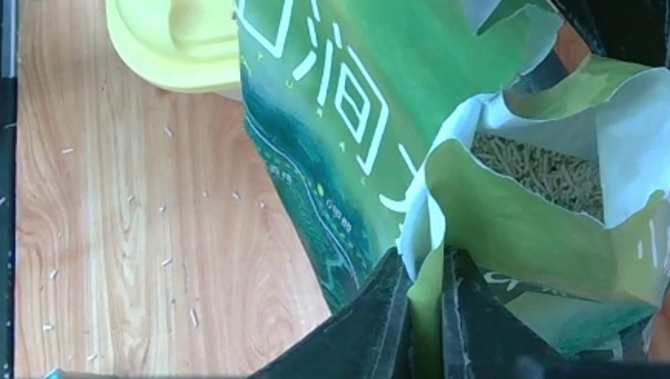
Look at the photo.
Along the camera's viewing axis, pixel column 653, row 267 is 0.138 m out.
The vector from pixel column 257, row 60 to pixel column 8, row 39 has a length of 0.367 m.
The distance separating pixel column 356, row 190 and pixel column 552, row 233 is roughly 0.091 m.
The difference in camera distance, pixel column 167, row 10 minus pixel column 356, row 190, is 0.126 m.
Looking through the camera, pixel column 8, row 39 is about 0.521 m away.
The estimated distance from pixel column 167, row 10 to pixel column 5, row 6 is 0.264 m.
